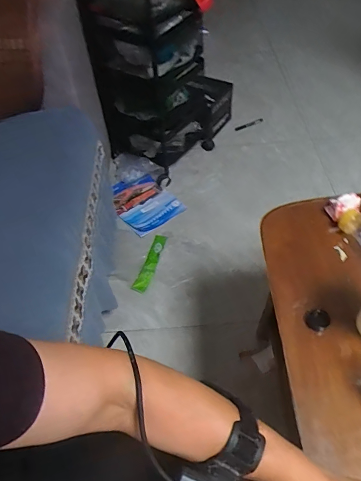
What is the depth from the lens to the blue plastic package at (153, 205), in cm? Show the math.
Edges: (124, 223), (170, 193)
Actual span across the view ≈ 19.9 cm
Span in the image = √((170 − 124)² + (223 − 193)²) = 55 px
Focal length ≈ 370 px
Distance = focal length × actual span ÷ span in the image = 370 × 19.9 ÷ 55 = 133.9 cm
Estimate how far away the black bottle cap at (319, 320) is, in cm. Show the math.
Edges: (304, 320), (330, 320)
Actual span across the view ≈ 3.9 cm
Span in the image = 330 − 304 = 26 px
Distance = focal length × actual span ÷ span in the image = 370 × 3.9 ÷ 26 = 55.5 cm
